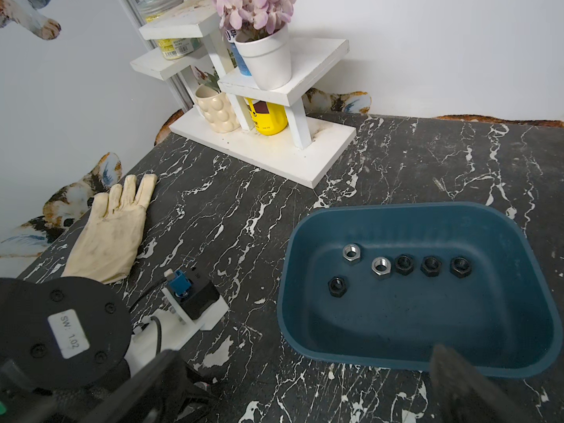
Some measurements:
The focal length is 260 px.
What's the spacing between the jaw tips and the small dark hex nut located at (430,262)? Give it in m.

The fingertips are 0.275 m from the small dark hex nut located at (430,262).

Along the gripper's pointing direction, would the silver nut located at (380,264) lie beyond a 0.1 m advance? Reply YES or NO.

YES

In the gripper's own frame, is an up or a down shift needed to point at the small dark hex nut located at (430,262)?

In the tool frame, pointing straight at the small dark hex nut located at (430,262) requires the gripper to move down.

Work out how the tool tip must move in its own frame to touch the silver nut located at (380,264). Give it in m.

In the end effector's own frame, reaching the silver nut located at (380,264) takes a move of 0.091 m to the right, 0.122 m down and 0.215 m forward.

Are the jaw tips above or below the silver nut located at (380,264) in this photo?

The jaw tips appear below the silver nut located at (380,264) in the photo.

